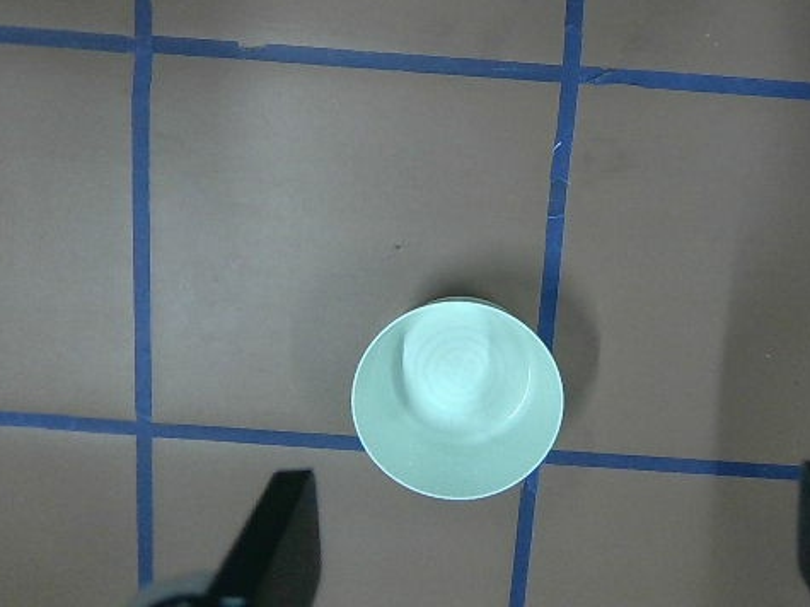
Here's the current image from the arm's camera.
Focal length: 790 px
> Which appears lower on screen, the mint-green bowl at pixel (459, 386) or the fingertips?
the fingertips
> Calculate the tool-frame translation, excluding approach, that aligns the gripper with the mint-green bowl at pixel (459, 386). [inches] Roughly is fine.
left 1 in, then down 4 in
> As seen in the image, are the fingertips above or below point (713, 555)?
above
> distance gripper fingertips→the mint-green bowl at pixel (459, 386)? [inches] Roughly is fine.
approx. 13 in
